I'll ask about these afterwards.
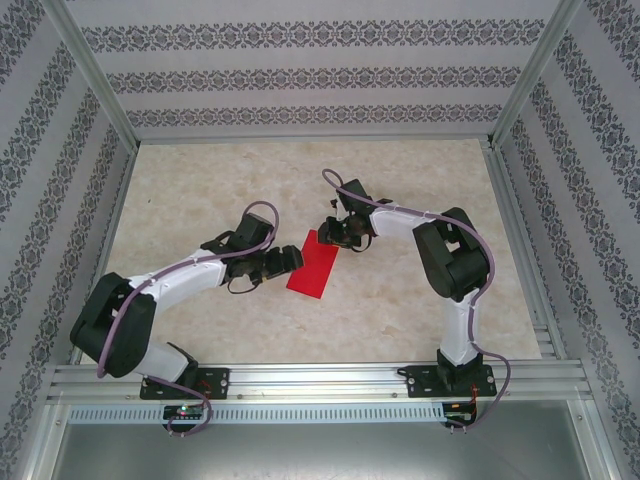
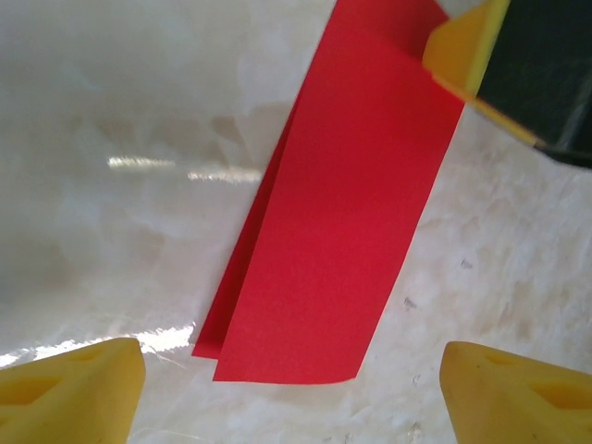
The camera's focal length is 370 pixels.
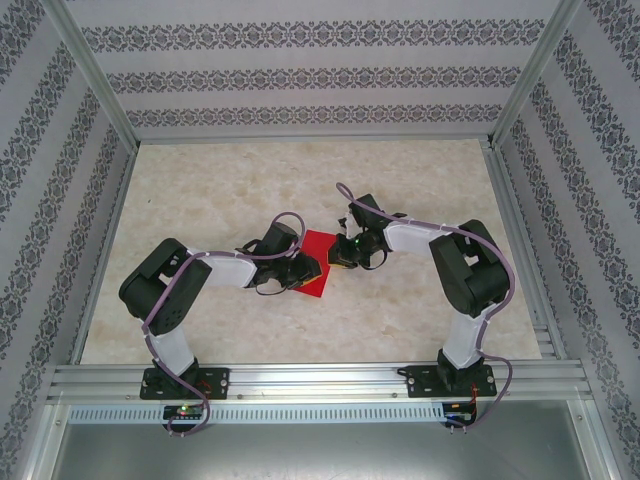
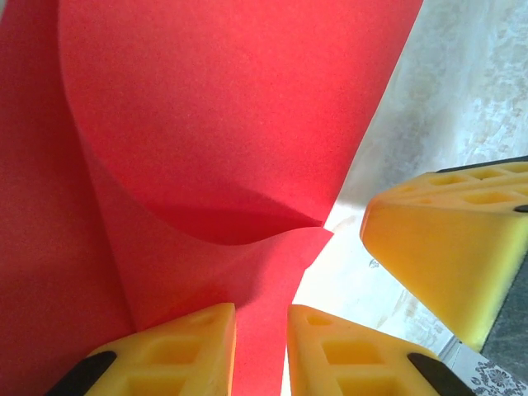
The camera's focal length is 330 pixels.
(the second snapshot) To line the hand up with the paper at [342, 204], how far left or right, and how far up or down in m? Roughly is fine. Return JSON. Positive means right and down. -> {"right_m": 0.02, "down_m": -0.01}
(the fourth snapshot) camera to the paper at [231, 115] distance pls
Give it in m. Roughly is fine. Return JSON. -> {"estimate_m": 0.07}
